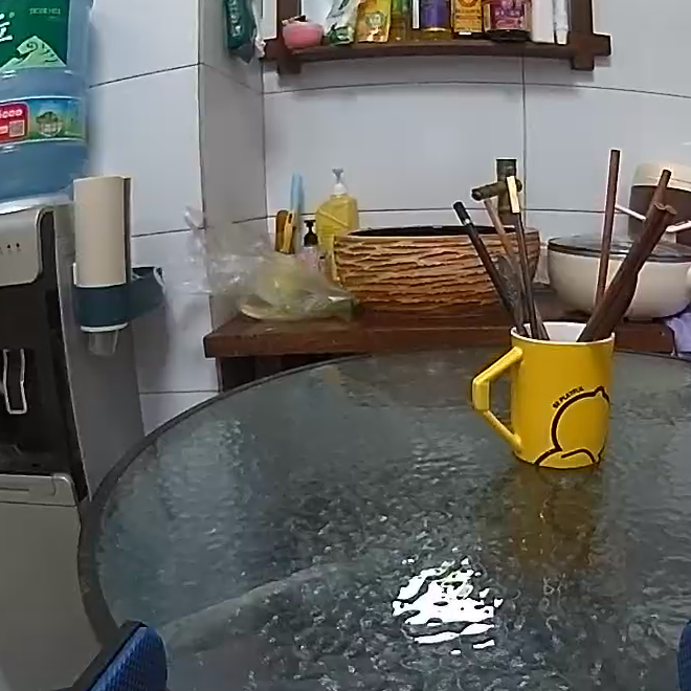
Question: Would the NumPy slice img[:, img.shape[1] // 2:] include the yellow mug?
Answer: yes

Question: Which way should the yellow mug slide to reach the farther side edge of the photo, right or left?
Answer: left

